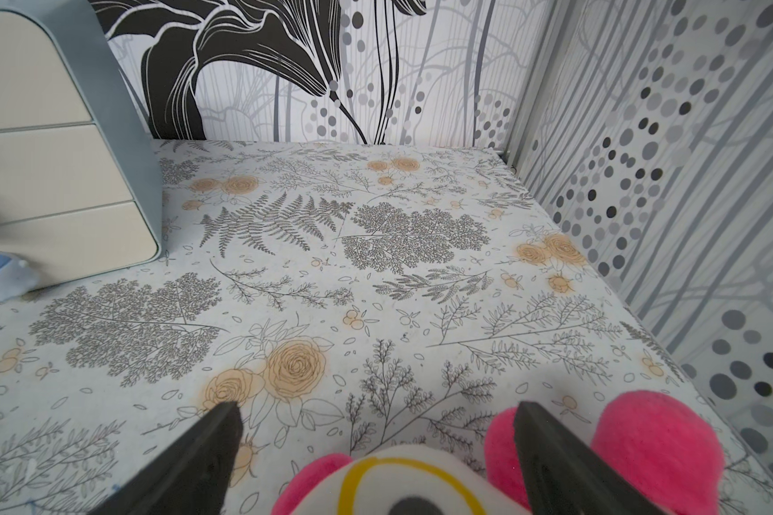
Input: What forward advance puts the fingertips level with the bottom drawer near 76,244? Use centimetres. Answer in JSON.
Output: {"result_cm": 13.3}
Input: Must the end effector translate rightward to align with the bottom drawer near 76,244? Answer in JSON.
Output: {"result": false}
